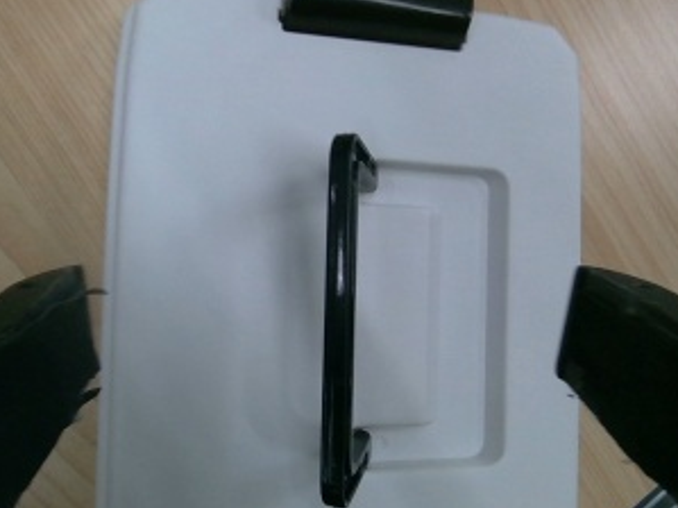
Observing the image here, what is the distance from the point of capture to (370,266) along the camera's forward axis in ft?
0.592

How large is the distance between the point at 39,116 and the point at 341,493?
166mm

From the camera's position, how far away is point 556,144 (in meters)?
0.204

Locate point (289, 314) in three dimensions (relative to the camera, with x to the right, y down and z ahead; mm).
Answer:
(-17, 21, 169)

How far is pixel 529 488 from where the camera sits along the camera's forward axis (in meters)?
0.192

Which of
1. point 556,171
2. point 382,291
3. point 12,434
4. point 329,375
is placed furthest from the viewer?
point 556,171

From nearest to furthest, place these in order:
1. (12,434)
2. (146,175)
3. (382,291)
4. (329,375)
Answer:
(12,434) < (329,375) < (146,175) < (382,291)

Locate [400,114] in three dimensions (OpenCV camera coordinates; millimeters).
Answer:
(22, -51, 182)

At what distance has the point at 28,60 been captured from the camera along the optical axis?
17.2 cm

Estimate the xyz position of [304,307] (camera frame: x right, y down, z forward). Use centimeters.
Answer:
(-1.2, 1.8, 17.0)

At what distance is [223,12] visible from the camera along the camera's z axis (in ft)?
0.543

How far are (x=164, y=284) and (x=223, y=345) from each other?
0.028 m

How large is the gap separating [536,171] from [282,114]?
102mm

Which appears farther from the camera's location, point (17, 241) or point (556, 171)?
point (556, 171)

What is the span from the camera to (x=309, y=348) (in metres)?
0.170

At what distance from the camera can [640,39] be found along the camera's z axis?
24.7cm

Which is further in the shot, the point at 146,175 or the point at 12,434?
the point at 146,175

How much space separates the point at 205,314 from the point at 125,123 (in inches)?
2.68

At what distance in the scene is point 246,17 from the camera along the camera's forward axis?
16.7cm

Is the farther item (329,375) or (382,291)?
(382,291)

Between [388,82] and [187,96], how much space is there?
0.072 m

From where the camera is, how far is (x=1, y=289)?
167 mm
